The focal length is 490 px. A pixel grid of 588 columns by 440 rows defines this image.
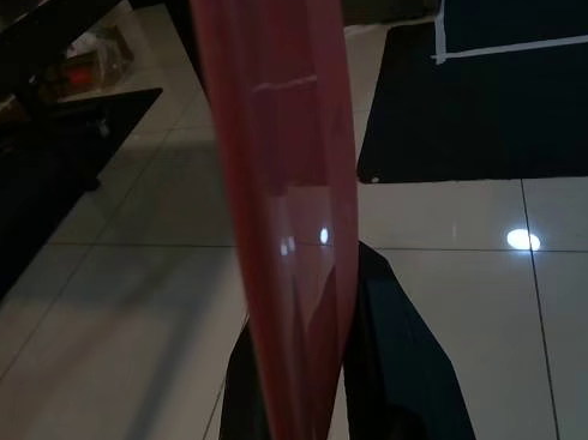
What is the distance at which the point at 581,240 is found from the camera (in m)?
0.943

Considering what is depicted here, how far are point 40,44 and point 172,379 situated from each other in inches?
25.39

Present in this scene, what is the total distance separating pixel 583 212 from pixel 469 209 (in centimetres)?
20.6

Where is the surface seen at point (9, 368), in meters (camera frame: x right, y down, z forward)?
(-0.652, 0.340, 1.105)

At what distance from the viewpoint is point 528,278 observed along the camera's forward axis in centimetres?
91.8

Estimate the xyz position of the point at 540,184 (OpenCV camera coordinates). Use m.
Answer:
(0.519, -0.077, 1.058)

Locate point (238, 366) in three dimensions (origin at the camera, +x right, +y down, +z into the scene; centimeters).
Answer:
(-0.8, 2.2, 7.3)

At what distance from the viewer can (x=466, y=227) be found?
1.033 meters

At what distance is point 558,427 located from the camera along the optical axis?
748 mm

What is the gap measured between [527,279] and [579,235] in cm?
14.2

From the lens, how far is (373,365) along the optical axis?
0.233ft

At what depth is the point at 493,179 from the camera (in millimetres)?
1104

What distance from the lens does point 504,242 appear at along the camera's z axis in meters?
0.982

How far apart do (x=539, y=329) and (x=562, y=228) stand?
0.230 m

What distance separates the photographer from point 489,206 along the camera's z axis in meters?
1.053

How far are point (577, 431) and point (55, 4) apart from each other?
96.2cm

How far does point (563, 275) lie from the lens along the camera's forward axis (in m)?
0.907

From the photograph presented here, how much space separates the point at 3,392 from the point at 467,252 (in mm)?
1028
